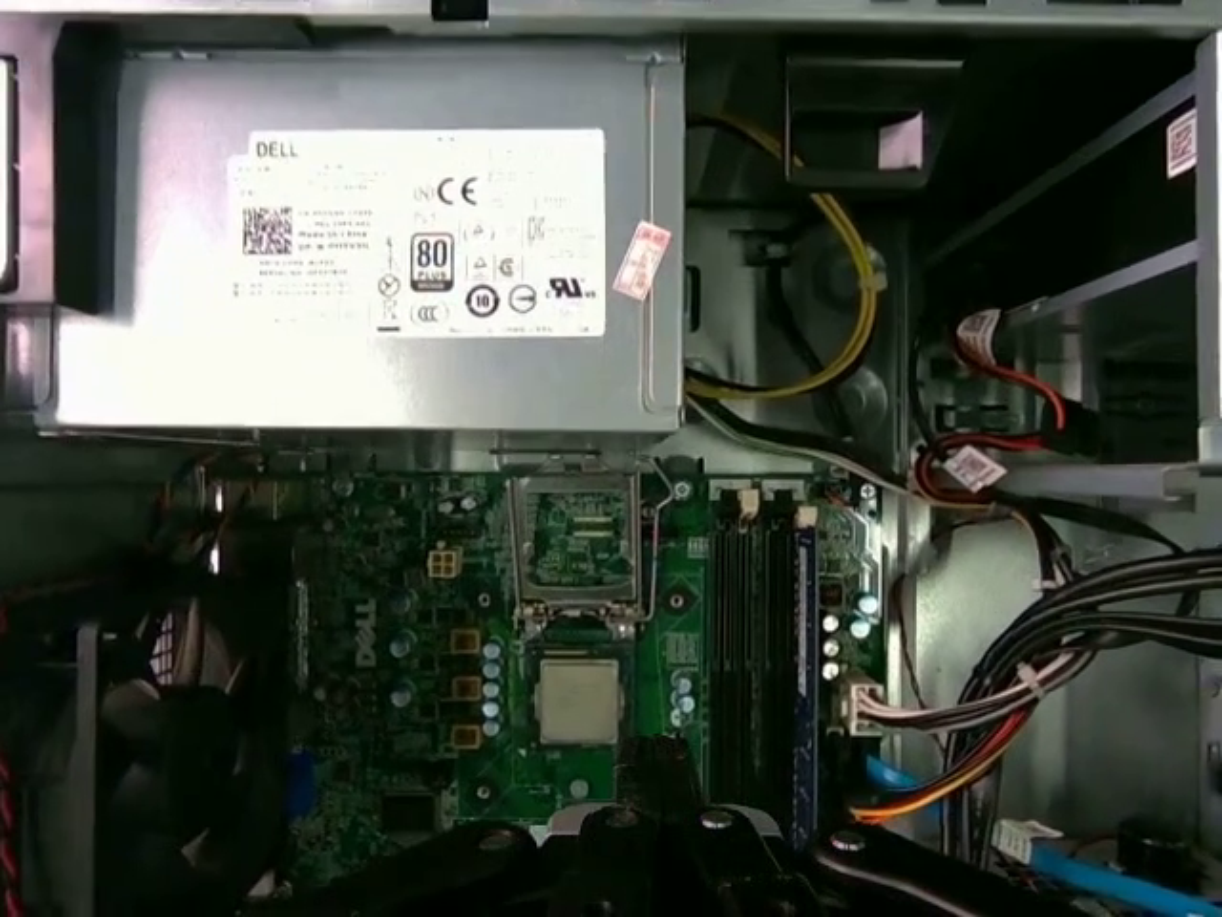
How far should the jaws open to grab the grey power-supply box near x=401, y=237?
7.8 cm
From the image, estimate how long the grey power-supply box near x=401, y=237 really is.
11.7 cm
What's the depth of the green motherboard near x=499, y=625 in this frame?
29.4 cm
